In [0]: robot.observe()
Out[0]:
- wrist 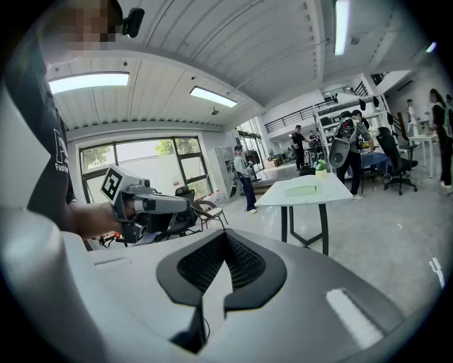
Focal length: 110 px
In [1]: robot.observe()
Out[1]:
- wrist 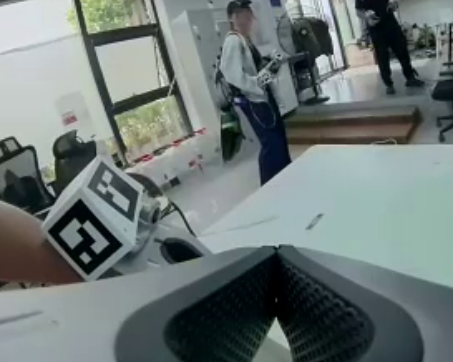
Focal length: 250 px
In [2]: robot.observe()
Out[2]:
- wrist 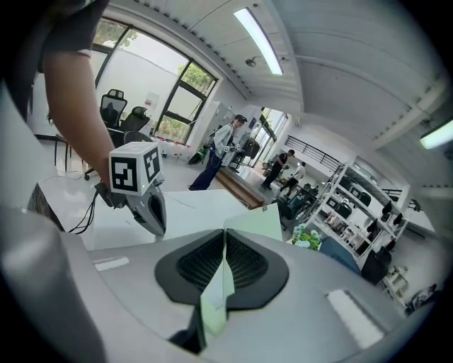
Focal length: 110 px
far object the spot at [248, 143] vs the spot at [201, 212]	The spot at [248, 143].
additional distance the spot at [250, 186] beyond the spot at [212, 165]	4.7 feet.
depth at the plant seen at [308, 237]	1.2 feet.
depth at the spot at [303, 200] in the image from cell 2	6.4 feet.
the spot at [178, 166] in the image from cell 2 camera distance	8.3 feet.
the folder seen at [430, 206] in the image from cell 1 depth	1.1 feet.
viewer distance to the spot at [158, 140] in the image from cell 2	7.2 feet.
